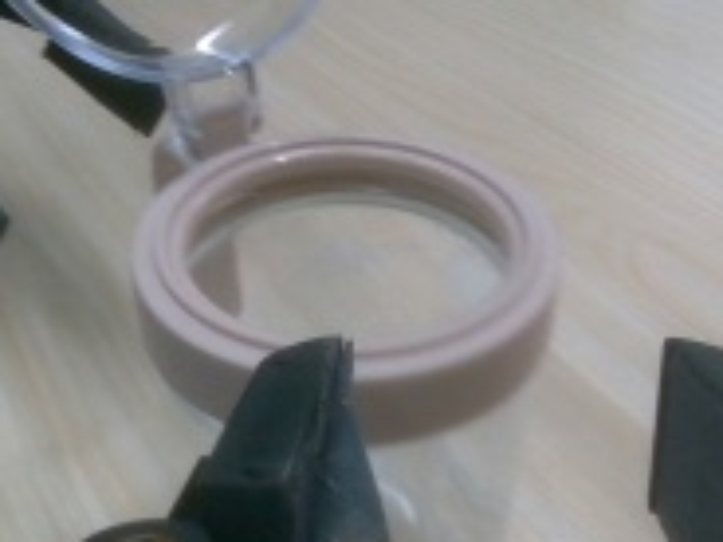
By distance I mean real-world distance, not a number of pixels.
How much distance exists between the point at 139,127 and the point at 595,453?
0.563 feet

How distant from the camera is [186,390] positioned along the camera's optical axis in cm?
14.5

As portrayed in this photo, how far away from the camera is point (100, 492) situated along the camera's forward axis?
229mm

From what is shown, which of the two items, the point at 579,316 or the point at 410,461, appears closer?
the point at 410,461

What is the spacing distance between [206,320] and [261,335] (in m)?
0.010

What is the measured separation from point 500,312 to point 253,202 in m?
0.064

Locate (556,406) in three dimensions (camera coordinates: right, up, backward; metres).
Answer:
(0.059, -0.041, -0.253)

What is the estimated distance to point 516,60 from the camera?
1.495 feet

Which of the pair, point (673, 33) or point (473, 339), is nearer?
point (473, 339)

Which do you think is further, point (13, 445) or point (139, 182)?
point (139, 182)

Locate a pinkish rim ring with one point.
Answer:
(351, 280)

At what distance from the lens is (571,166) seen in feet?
1.212

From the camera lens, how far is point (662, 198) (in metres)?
0.351

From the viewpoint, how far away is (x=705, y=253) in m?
0.318

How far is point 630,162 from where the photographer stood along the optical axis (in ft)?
1.227

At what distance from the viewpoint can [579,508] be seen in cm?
22.2

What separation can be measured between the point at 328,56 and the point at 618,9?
18.8 cm

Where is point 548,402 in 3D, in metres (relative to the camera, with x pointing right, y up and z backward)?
(0.057, -0.040, -0.254)
